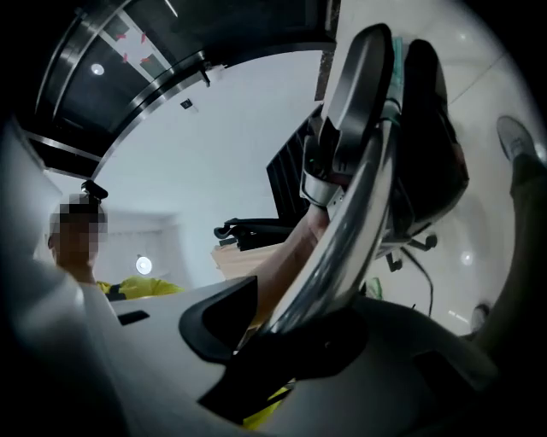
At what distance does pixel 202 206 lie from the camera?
251.8 centimetres

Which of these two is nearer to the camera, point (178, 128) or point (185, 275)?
point (178, 128)

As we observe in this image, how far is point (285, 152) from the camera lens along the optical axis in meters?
1.742

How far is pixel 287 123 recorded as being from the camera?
50.93 inches

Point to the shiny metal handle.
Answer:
[349, 230]

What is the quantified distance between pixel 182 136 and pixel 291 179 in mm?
1428

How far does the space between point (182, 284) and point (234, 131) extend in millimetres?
3954

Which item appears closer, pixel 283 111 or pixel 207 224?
pixel 283 111

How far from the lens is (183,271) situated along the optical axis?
9.519ft

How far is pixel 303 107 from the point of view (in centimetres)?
109.3

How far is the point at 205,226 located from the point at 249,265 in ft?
5.601

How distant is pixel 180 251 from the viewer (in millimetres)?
2847

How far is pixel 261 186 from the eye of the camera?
2.331 m

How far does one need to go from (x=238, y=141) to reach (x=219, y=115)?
42.2 centimetres

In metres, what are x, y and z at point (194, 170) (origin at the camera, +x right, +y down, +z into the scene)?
(-1.179, -0.692, 1.676)

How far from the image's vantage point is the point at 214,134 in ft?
3.973

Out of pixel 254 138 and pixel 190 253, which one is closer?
pixel 254 138

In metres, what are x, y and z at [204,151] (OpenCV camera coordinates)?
(-0.871, -0.823, 1.407)
